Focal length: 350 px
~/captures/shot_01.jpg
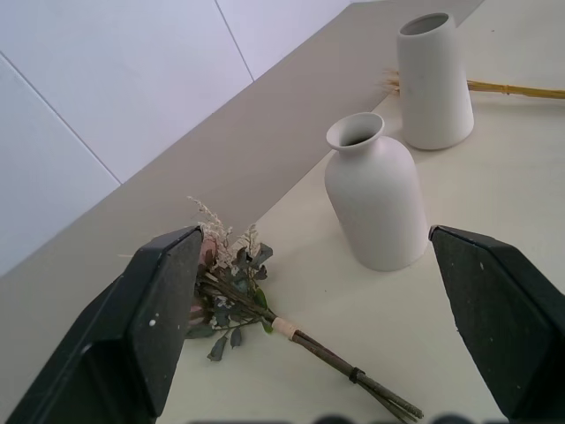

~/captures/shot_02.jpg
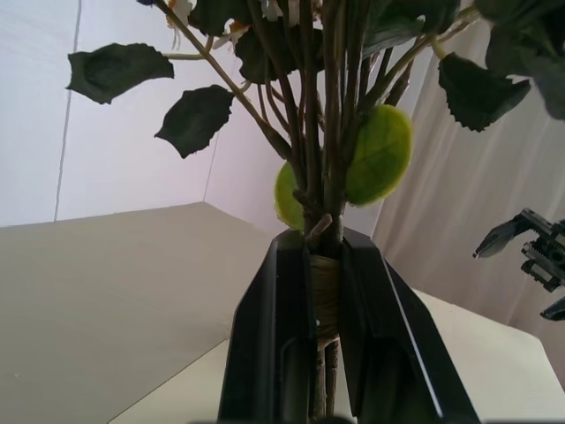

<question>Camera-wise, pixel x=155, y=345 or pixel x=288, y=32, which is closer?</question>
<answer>Pixel x=288, y=32.</answer>
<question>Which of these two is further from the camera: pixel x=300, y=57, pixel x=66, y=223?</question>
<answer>Pixel x=66, y=223.</answer>
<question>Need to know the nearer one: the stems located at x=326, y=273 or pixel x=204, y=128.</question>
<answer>The stems located at x=326, y=273.</answer>
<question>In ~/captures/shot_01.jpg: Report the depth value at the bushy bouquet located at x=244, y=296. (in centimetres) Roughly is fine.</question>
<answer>35 centimeters.</answer>
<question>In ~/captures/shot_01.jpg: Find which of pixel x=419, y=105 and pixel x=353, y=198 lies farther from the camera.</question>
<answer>Pixel x=419, y=105.</answer>
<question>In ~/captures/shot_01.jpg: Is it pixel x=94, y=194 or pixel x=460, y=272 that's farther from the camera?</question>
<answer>Pixel x=94, y=194.</answer>
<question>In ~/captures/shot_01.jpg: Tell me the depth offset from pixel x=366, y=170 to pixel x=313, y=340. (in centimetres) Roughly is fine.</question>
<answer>4 centimeters.</answer>
